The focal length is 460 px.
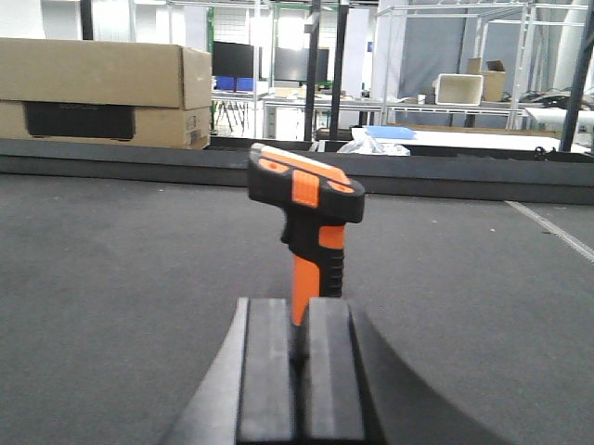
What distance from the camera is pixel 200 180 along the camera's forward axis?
1016 millimetres

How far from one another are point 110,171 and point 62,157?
0.109 m

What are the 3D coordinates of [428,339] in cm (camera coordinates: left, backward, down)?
(-12.6, -45.0, 12.5)

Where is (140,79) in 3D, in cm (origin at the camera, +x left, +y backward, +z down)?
(34.3, -99.4, -28.7)

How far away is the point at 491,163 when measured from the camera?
94.1 cm

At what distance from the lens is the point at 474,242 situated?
28.20 inches

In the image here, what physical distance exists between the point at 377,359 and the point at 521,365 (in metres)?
0.385

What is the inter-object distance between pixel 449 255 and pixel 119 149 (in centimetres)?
73.0

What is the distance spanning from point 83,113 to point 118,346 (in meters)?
0.759

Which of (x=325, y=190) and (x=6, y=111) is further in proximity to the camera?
(x=6, y=111)

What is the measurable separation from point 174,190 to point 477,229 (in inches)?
23.52

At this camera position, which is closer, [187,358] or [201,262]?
[187,358]

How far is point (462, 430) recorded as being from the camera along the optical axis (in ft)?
0.241

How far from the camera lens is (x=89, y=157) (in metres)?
1.019

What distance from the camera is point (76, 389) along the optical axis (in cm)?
36.6

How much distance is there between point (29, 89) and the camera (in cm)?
100.7

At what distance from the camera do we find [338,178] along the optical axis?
0.371m

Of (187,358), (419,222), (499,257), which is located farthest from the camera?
(419,222)

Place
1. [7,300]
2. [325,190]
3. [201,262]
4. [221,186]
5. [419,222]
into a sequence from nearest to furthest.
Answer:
[325,190] < [7,300] < [201,262] < [419,222] < [221,186]

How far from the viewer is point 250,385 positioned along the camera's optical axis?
0.286 ft

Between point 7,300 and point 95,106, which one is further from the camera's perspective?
point 95,106

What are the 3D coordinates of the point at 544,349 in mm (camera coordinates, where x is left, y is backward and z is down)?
(-233, -441, 131)

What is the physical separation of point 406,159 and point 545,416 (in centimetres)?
66.2
